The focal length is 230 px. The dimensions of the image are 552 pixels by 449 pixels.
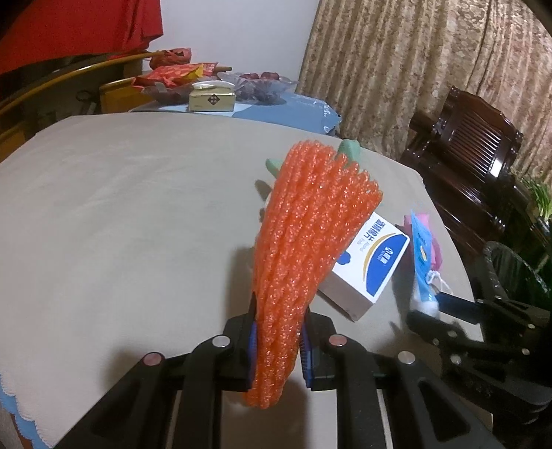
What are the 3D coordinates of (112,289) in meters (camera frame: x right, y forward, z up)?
(-0.135, 0.145, -0.051)

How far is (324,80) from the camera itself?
6.495ft

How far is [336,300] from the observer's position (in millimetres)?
169

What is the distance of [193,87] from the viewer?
1.607ft

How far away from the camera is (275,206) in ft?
0.381

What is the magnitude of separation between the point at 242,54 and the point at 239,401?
2.165m

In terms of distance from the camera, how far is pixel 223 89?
50.0 centimetres

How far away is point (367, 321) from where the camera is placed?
0.164 m

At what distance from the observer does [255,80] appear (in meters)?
0.582

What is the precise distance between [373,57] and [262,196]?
2.186m

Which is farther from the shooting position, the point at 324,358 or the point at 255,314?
the point at 255,314

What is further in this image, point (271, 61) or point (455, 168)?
point (271, 61)

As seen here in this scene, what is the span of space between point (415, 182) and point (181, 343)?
0.501 metres

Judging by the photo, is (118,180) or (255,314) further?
(118,180)

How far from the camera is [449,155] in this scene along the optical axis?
125.3cm

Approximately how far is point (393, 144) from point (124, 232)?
86.09 inches

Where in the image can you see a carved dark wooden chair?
[473, 146]

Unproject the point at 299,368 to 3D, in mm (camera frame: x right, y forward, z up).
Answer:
(16, 130, -97)
